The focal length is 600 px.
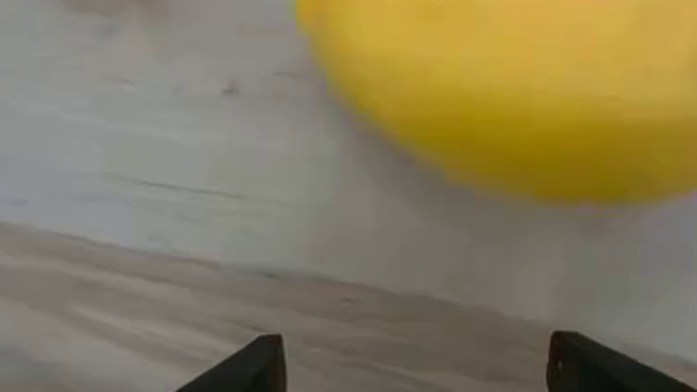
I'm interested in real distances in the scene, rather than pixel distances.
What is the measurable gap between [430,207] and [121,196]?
0.217 feet

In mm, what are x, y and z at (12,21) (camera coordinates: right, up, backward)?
(-72, 37, -134)

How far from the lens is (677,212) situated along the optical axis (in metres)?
0.110

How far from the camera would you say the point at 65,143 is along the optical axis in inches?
5.24

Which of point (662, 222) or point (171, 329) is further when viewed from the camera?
point (171, 329)

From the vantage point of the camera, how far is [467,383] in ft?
0.391

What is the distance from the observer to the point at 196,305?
130mm

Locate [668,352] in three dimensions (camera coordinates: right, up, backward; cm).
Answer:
(6.1, -3.0, -11.1)

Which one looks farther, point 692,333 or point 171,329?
point 171,329

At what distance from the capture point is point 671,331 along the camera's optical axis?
111 millimetres

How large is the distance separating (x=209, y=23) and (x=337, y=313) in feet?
0.211

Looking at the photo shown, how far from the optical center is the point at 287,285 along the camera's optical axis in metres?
0.125

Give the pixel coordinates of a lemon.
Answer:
(560,47)

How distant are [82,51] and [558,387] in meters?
0.115

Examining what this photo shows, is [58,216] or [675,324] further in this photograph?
[58,216]

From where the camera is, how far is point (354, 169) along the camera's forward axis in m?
0.121

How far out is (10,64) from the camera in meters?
0.134
